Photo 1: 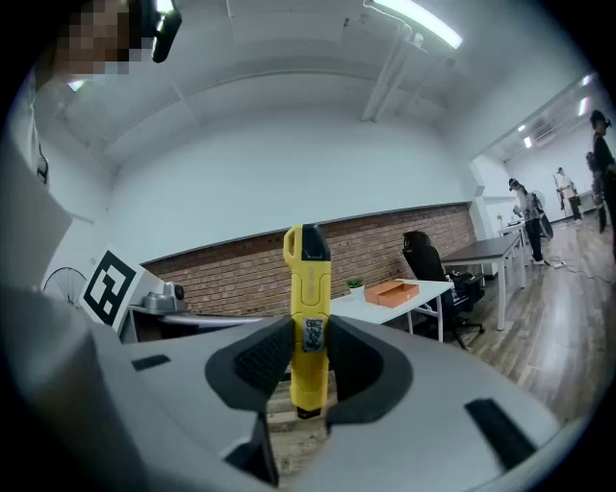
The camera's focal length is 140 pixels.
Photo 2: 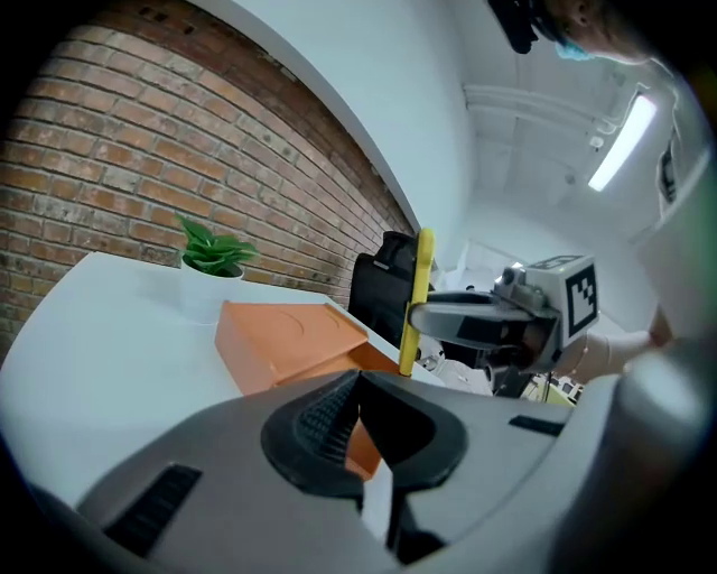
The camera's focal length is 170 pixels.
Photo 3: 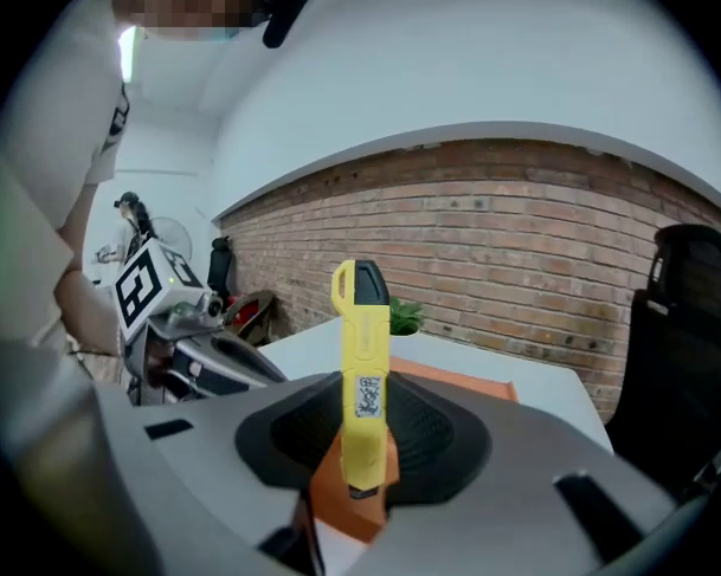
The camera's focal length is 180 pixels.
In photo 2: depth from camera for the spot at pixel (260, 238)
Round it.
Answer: approximately 0.6 meters
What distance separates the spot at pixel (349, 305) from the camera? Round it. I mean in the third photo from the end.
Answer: approximately 0.9 meters
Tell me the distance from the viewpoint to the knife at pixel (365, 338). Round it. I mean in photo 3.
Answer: approximately 0.1 meters
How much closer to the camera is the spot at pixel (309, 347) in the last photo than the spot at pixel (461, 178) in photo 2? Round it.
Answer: 1.1 meters
